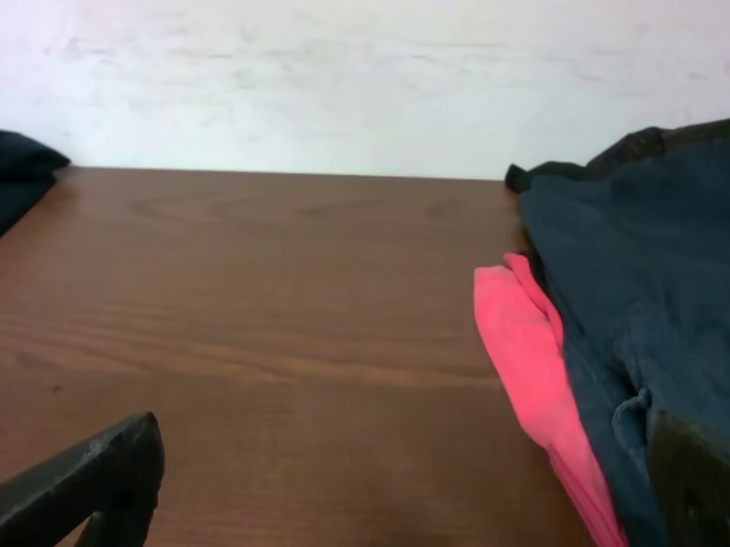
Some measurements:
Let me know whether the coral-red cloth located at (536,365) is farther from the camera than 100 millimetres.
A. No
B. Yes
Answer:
B
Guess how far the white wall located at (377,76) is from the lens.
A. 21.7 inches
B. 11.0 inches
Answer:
A
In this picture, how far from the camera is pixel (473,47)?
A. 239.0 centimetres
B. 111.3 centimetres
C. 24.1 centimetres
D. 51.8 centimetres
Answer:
D
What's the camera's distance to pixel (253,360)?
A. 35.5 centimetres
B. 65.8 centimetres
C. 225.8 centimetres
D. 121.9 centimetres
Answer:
A
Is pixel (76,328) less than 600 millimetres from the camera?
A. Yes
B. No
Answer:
A
